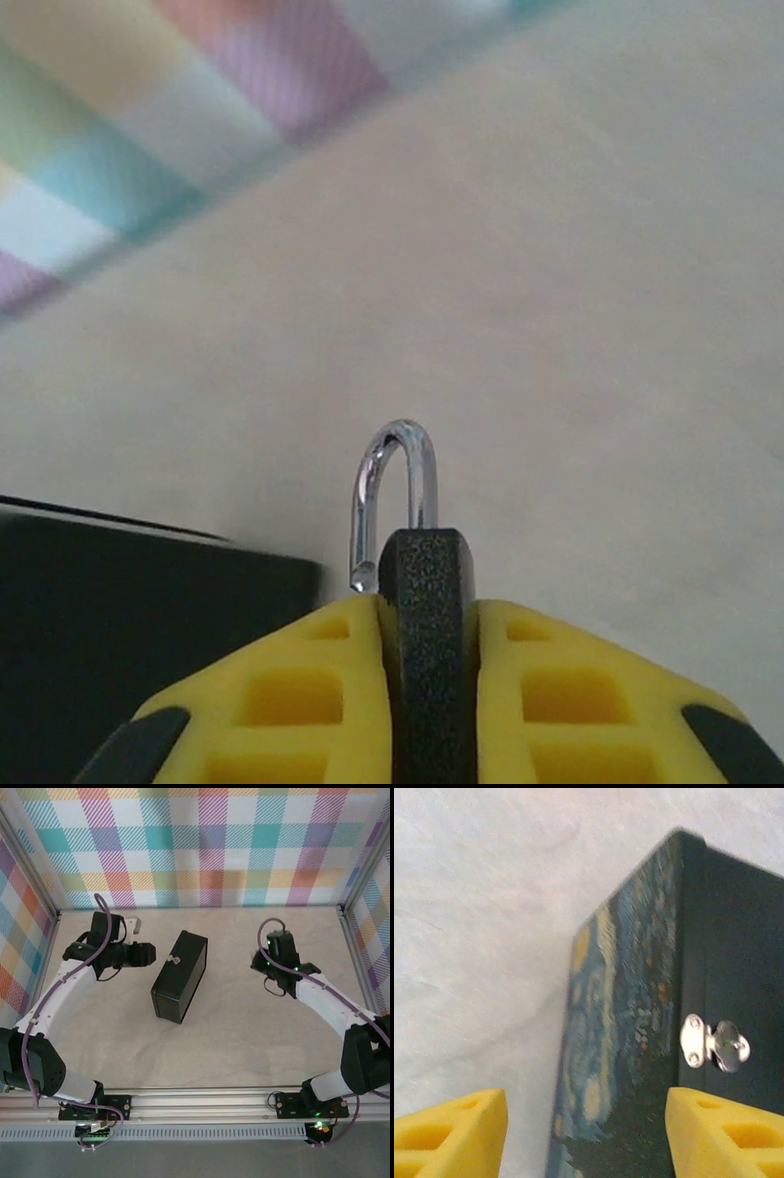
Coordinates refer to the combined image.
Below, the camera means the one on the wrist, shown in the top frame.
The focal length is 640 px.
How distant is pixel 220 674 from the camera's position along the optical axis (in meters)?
0.071

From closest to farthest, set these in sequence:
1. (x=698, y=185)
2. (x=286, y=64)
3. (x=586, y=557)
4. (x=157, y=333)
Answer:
(x=586, y=557) → (x=698, y=185) → (x=286, y=64) → (x=157, y=333)

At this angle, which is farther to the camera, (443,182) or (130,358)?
(130,358)

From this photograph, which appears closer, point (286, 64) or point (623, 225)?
point (623, 225)

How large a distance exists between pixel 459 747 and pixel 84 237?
0.566 meters

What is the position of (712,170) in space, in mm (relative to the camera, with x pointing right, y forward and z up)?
(147, 286, 102)

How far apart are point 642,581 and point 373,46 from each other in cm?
35.6

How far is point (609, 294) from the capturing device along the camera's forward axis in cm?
29.3

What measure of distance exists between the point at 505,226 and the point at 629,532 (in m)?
0.169

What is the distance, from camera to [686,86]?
1.006ft

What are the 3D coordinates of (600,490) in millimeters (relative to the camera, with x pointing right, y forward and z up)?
(88, 267, -42)

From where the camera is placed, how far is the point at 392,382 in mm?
341

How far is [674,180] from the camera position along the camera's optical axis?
29.5 centimetres

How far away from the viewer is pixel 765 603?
22.4 centimetres

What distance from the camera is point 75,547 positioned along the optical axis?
0.211m

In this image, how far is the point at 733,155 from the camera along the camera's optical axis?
0.929 feet

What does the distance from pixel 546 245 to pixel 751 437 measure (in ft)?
0.440

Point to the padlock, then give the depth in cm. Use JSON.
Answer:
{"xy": [426, 629], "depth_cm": 7.4}
